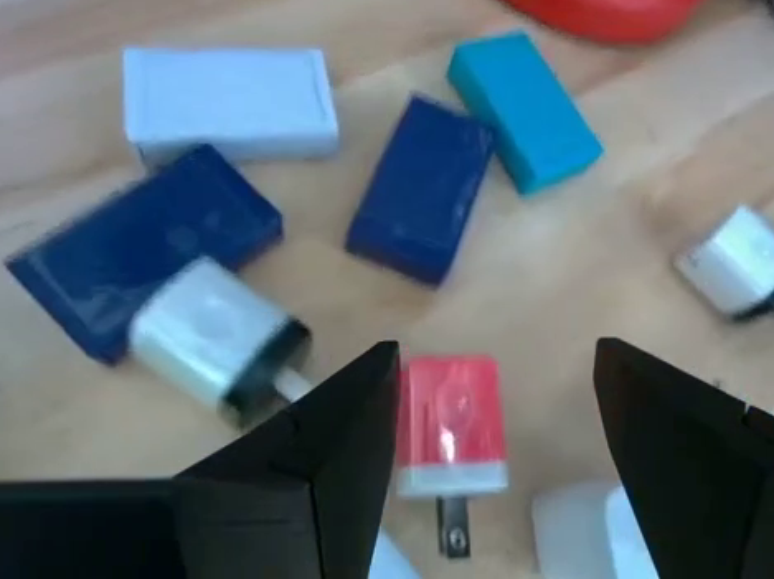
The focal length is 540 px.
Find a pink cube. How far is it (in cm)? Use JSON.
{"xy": [449, 429], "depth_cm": 13.8}
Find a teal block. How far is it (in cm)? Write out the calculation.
Pixel: (523, 86)
Opposite edges: (478, 39), (566, 178)
Size in pixels = sqrt((566 - 478)**2 + (178 - 39)**2) = 165 px
True size ~ 6.4 cm
Depth = focal length * true size / size in pixels = 540 * 6.4 / 165 = 20.9 cm
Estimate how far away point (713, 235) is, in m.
0.19
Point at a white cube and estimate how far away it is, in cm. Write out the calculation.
Pixel: (217, 342)
Opposite edges: (192, 393), (262, 297)
Size in pixels = sqrt((262 - 192)**2 + (393 - 297)**2) = 119 px
True size ~ 2.8 cm
Depth = focal length * true size / size in pixels = 540 * 2.8 / 119 = 12.7 cm
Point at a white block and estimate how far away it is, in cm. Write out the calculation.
Pixel: (231, 99)
Opposite edges: (122, 108), (334, 108)
Size in pixels = 334 - 122 = 212 px
True size ~ 6.2 cm
Depth = focal length * true size / size in pixels = 540 * 6.2 / 212 = 15.8 cm
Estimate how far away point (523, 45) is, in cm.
21.3
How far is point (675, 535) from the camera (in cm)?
7.7
